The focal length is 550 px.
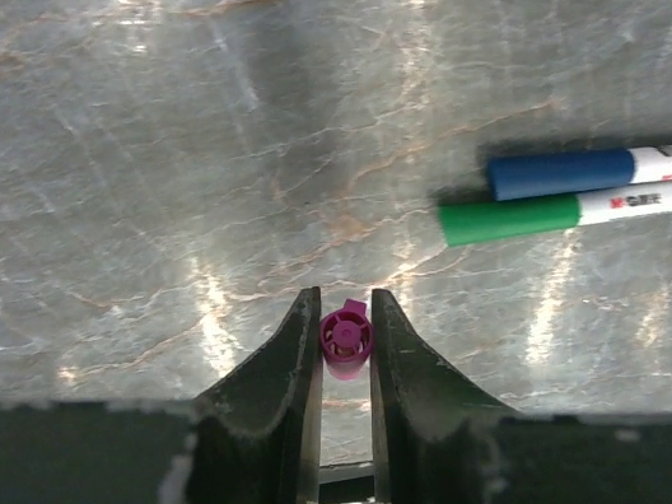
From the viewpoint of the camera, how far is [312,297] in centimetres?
14.6

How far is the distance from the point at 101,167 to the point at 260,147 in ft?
0.136

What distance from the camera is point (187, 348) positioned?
192mm

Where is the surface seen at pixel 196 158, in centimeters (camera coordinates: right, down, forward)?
(-3.6, -2.5, 14.5)

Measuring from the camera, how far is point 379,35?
129 millimetres

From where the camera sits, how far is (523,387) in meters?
0.231

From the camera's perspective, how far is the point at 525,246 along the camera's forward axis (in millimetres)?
179

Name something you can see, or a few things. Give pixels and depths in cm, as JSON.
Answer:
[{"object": "magenta cap", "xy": [345, 341], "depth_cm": 12.7}]

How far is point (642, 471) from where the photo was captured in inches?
1.27

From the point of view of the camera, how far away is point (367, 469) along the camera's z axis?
0.260 metres

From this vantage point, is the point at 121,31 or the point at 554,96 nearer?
the point at 121,31

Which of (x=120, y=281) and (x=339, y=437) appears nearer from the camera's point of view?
(x=120, y=281)

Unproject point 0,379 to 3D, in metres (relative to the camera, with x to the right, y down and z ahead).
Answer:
(-0.114, 0.043, 0.192)

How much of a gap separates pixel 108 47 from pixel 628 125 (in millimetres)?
138

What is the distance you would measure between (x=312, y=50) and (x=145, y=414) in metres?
0.111

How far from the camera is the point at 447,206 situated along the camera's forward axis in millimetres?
160

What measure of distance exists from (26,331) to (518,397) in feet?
0.622

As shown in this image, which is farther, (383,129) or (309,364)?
(383,129)
